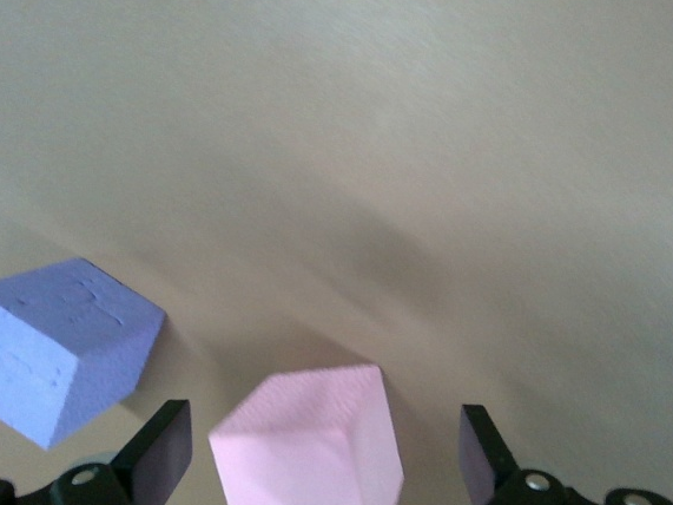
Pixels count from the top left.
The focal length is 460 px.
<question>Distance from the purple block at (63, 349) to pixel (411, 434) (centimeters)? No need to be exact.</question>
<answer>16 cm.</answer>
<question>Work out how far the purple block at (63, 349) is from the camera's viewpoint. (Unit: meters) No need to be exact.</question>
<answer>0.20 m.</answer>
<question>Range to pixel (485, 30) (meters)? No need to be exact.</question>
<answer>0.18 m.</answer>
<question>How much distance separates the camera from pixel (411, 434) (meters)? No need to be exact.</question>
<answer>0.22 m.</answer>
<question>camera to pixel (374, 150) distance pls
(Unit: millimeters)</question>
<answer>199 mm.</answer>
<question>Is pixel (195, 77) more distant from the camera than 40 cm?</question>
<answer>No.</answer>
